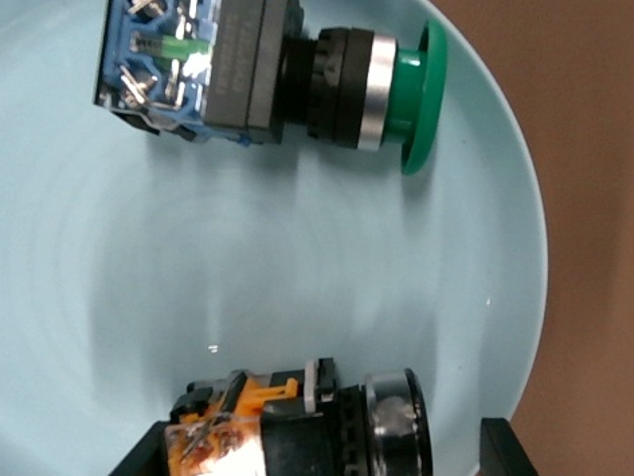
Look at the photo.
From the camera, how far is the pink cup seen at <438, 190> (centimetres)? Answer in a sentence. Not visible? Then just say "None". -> None
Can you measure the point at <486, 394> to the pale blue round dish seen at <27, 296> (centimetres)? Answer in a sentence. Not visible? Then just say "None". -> Going straight from the point at <486, 394> to the pale blue round dish seen at <27, 296> covers 13.4 cm.
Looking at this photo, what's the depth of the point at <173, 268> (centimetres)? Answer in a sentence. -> The camera sees the point at <173, 268> at a depth of 15.4 cm.
